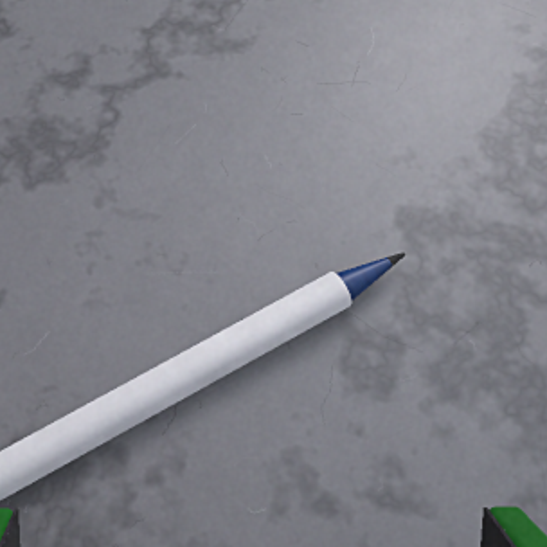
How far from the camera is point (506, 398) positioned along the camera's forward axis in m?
0.184

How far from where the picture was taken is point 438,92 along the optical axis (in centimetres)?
22.1

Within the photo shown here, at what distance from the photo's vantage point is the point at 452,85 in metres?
0.222

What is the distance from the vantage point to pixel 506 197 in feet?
0.681

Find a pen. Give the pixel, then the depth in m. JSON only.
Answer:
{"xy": [101, 420], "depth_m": 0.168}

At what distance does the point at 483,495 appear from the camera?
175 millimetres

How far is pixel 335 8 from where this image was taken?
233 millimetres

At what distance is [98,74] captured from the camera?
0.219 meters
